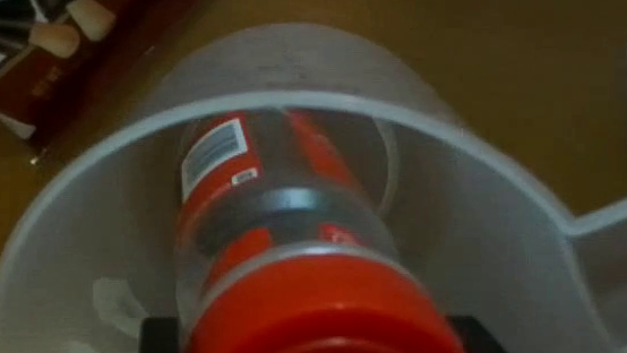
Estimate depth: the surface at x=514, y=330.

0.214 meters

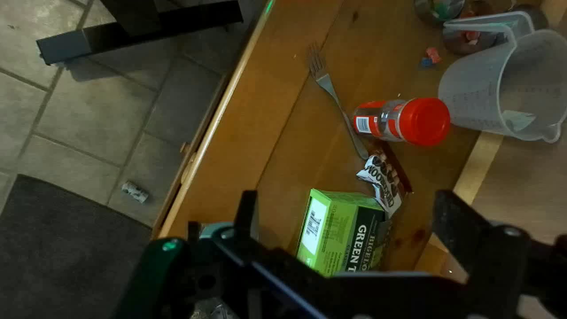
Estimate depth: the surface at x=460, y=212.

0.135 meters

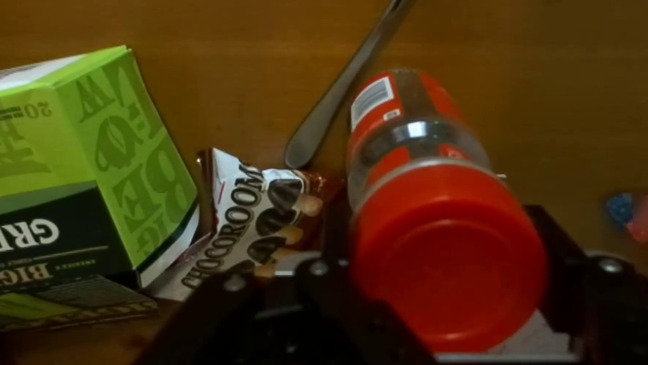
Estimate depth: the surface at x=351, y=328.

0.095 meters

